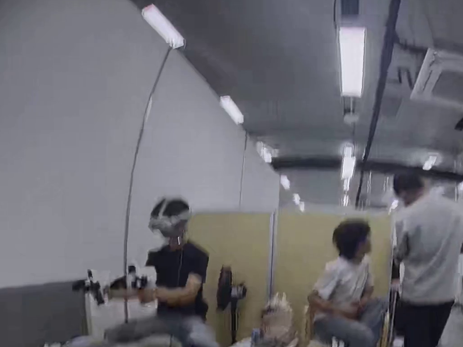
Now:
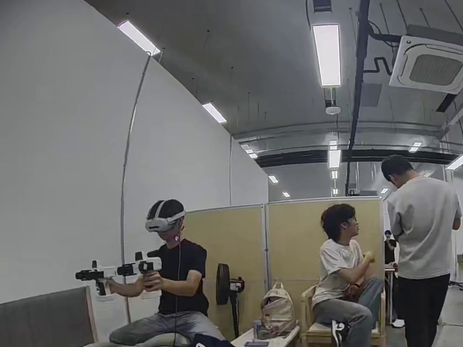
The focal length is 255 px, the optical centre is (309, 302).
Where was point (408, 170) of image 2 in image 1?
[420, 188]
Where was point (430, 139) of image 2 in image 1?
[445, 156]
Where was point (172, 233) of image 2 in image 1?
[175, 234]
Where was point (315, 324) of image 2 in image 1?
[314, 340]
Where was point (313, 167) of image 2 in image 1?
[326, 175]
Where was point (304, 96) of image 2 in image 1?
[324, 101]
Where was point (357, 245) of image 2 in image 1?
[365, 265]
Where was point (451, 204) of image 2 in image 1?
[460, 229]
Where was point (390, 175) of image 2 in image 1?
[401, 191]
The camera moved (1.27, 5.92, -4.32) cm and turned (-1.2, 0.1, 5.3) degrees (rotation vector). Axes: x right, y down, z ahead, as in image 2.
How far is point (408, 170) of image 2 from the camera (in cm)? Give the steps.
In image 1: (420, 188)
Lens distortion: too large to triangulate
Estimated depth ≈ 142.9 cm
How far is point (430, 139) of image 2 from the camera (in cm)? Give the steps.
In image 1: (445, 156)
Lens distortion: too large to triangulate
Estimated depth ≈ 585.0 cm
